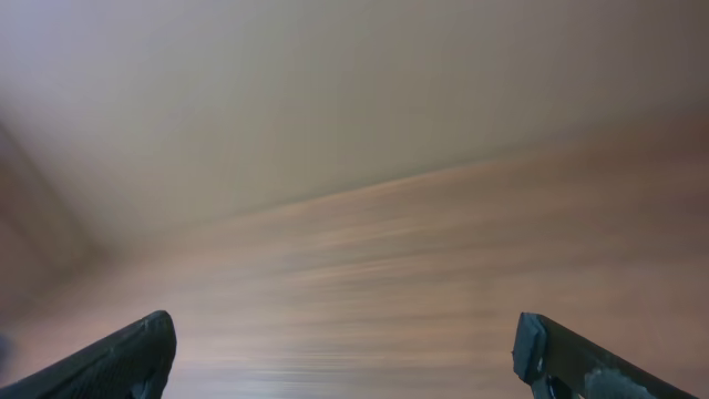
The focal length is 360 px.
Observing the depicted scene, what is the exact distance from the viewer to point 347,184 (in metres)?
0.697

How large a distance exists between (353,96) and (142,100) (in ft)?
1.422

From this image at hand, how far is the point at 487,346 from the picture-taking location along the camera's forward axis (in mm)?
290

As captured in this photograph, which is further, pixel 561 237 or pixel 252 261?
pixel 252 261

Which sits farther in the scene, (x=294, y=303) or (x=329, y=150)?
(x=329, y=150)

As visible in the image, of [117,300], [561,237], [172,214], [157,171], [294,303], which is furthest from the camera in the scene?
[172,214]

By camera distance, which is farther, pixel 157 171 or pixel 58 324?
pixel 157 171

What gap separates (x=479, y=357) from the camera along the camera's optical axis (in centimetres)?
28.4

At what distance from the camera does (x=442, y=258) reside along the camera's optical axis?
40.8 cm

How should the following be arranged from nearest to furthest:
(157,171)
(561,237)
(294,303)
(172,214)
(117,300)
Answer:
(561,237) → (294,303) → (117,300) → (157,171) → (172,214)

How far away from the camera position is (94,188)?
871mm

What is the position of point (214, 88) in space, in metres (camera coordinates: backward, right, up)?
(-0.661, -0.252, 0.205)

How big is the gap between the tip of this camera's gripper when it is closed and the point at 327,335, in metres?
0.297

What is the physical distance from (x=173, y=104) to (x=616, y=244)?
2.412ft

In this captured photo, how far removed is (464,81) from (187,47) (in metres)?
0.481

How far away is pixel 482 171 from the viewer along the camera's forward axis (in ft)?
1.818

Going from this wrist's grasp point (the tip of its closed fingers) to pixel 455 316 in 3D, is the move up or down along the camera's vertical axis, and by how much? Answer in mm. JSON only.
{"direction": "down", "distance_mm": 73}

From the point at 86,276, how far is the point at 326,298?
71.4 centimetres

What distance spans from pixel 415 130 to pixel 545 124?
0.659ft

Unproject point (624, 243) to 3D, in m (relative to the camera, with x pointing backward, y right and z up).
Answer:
(-0.329, 0.253, -0.041)

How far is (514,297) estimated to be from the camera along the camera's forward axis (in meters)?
0.322

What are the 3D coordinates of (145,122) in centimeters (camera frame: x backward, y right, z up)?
(-73.6, -42.3, 15.8)

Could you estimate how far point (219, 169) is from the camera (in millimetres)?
751

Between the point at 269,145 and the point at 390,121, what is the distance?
24.0cm

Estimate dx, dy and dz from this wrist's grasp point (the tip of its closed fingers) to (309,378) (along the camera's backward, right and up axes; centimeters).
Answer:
(-23.5, -3.8, -13.1)

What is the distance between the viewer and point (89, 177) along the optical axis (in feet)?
2.805

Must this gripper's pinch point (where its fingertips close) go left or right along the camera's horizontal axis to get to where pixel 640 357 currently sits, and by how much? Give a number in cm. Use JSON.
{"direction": "right", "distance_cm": 19.6}
